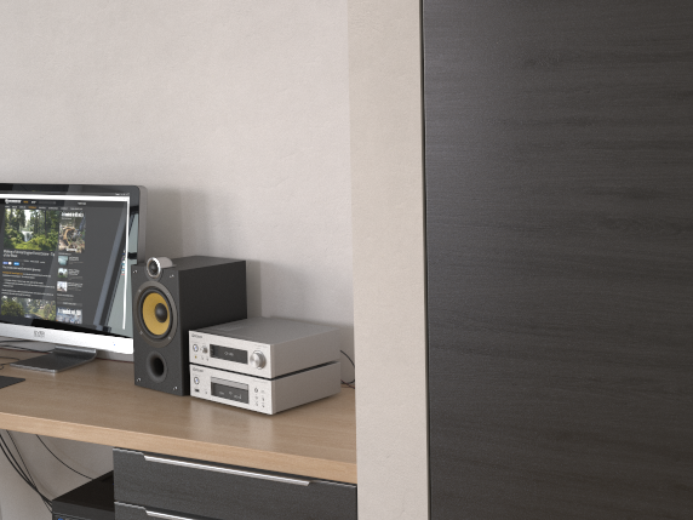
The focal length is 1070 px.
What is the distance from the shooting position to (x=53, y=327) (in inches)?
121

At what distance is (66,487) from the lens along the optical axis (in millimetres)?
3341

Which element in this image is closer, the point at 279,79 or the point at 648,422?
the point at 648,422

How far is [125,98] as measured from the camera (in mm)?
3070

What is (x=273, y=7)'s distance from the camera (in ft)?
9.31

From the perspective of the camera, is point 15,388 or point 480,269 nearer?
point 480,269

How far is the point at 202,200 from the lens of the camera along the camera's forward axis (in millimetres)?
3005

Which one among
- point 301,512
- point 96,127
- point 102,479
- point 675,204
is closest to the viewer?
point 675,204

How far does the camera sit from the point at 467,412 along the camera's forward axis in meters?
2.12

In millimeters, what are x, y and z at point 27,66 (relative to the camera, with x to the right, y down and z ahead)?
(-980, -594, 3207)

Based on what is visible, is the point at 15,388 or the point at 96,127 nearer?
the point at 15,388

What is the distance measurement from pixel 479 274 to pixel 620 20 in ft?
1.74

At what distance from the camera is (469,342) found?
6.88ft

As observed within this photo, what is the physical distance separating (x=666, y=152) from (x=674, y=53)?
169mm

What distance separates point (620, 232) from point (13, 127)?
2034 mm

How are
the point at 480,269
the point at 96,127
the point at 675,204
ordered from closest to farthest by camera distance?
the point at 675,204 → the point at 480,269 → the point at 96,127

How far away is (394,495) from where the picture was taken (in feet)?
7.23

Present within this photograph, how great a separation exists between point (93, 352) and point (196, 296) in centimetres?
58

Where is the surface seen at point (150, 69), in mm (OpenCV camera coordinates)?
(-560, -545, 3022)

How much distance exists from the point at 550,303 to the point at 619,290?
0.13 meters

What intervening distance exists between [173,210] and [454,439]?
49.2 inches

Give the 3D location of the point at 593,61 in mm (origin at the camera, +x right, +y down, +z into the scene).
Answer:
(437, -354, 1934)

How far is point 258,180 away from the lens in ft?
9.58
